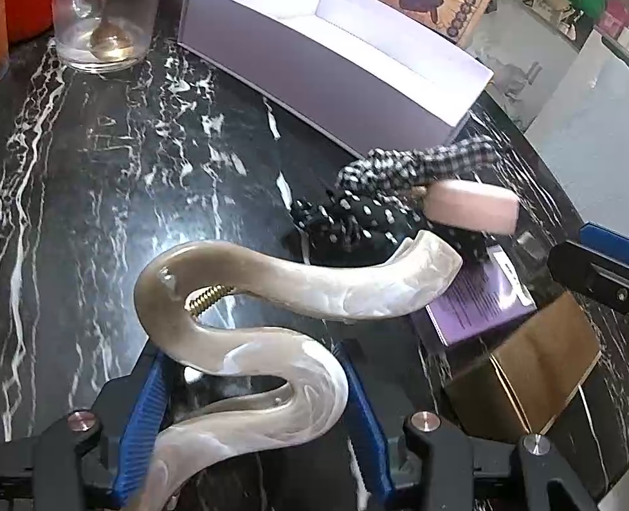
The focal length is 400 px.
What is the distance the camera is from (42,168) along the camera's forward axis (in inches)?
6.43

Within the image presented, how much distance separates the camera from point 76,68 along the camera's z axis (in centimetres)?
21.3

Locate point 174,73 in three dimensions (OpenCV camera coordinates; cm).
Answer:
(-9.7, -13.2, 25.0)

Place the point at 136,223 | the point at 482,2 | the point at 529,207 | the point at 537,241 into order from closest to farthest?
the point at 136,223 < the point at 537,241 < the point at 529,207 < the point at 482,2

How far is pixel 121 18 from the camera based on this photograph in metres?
0.198

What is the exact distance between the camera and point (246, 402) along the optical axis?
105 millimetres

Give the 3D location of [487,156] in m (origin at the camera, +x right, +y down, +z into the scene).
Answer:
(0.082, -0.044, 0.167)

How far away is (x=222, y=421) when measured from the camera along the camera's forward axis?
0.320 feet

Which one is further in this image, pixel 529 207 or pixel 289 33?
pixel 529 207

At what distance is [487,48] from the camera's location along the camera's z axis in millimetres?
1919

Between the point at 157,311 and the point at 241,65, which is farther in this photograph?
the point at 241,65

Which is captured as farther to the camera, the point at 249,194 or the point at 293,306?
the point at 249,194

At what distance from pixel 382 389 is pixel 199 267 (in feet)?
0.181

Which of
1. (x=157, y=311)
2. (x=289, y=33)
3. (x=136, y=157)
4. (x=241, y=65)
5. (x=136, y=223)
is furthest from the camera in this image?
(x=241, y=65)

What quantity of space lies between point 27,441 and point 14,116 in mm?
205

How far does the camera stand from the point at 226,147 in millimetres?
220

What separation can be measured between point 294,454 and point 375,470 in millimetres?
72

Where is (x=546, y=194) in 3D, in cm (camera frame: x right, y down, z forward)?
(24.7, -6.1, 36.2)

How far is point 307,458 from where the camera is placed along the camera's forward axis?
0.446ft

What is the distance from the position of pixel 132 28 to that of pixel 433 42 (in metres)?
0.312

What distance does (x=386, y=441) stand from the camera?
3.00 inches

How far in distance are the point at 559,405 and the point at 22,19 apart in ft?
1.391

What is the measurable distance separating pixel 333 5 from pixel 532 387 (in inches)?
17.17
